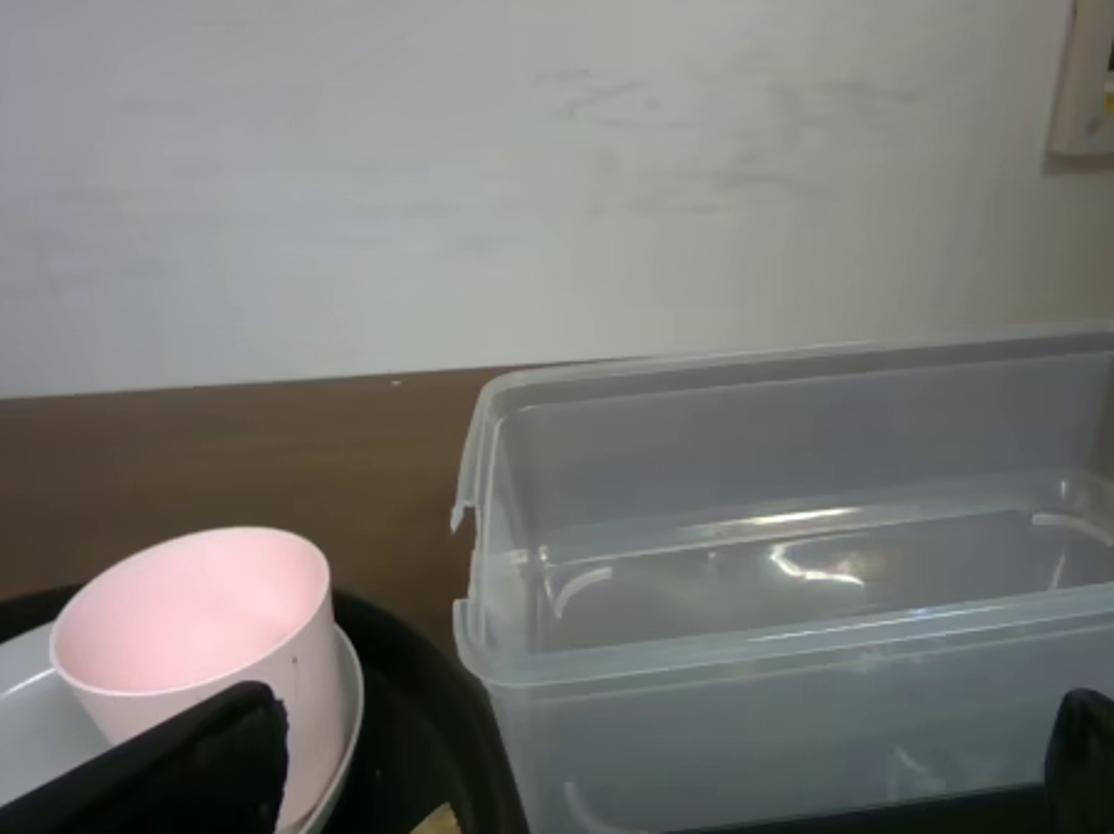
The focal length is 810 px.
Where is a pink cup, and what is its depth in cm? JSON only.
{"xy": [204, 617], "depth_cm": 27.3}
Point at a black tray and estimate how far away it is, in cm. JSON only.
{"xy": [429, 753], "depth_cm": 29.6}
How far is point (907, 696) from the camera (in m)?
0.227
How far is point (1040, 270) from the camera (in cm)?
63.5
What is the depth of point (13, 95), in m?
0.513
